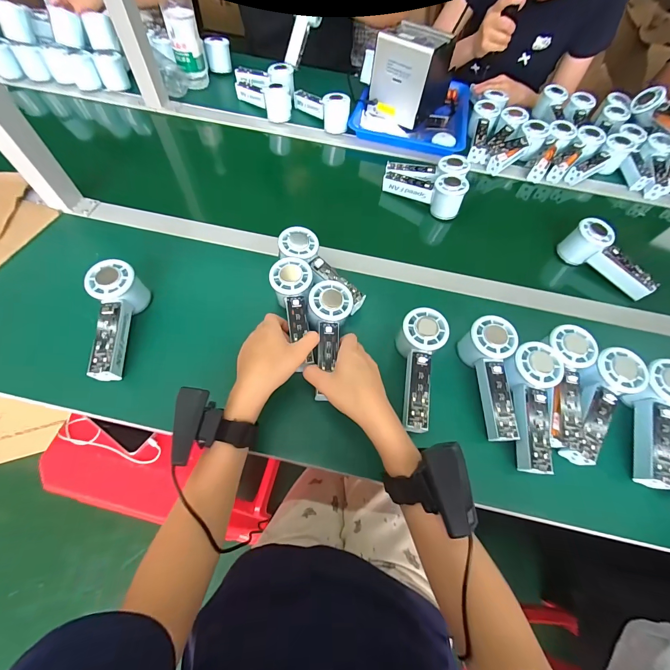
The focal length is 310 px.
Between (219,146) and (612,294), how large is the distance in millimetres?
997

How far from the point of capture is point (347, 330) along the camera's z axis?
464 mm

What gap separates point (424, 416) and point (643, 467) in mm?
263

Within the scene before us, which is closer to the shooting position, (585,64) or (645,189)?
(645,189)

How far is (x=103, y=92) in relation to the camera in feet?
2.331

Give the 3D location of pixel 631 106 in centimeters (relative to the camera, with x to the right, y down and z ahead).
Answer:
(65.8, -50.7, 69.7)

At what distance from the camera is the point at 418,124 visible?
2.307ft

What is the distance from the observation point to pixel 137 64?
61.8cm

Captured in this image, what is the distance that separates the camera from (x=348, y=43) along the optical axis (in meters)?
0.981

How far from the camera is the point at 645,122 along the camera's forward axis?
0.684 m

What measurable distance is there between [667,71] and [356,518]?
1324 millimetres

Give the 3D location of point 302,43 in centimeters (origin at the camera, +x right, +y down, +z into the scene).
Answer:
(-7.8, -69.2, 74.6)

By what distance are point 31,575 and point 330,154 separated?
1.365m

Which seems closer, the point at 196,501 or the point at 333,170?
the point at 196,501

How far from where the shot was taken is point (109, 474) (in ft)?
1.911

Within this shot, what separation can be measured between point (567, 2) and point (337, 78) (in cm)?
55.5

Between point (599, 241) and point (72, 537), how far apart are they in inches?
57.45

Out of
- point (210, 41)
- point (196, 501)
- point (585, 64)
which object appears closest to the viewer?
point (196, 501)

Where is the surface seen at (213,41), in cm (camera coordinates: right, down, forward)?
(-28.4, -68.5, 73.3)

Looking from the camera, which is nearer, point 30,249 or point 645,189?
point 30,249

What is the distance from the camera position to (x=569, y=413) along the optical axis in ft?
1.230

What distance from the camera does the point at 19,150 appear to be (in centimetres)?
44.5

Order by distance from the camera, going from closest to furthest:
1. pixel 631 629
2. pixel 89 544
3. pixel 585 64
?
pixel 631 629
pixel 585 64
pixel 89 544
